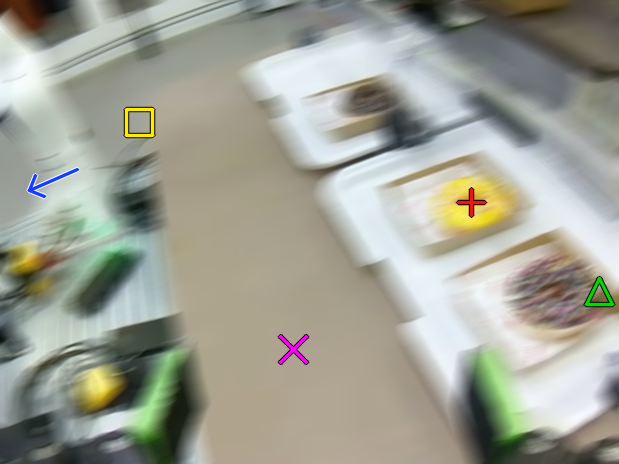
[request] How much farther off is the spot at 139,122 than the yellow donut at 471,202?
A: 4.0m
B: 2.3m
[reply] B: 2.3m
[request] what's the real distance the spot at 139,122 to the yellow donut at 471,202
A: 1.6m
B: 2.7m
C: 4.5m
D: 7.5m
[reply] B: 2.7m
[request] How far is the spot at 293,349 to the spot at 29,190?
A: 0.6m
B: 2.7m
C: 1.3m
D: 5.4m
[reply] B: 2.7m
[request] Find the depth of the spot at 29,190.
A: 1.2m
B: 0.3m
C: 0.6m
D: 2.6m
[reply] D: 2.6m
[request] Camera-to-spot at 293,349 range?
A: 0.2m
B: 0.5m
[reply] B: 0.5m
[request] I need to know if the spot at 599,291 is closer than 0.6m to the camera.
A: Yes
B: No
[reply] A: Yes
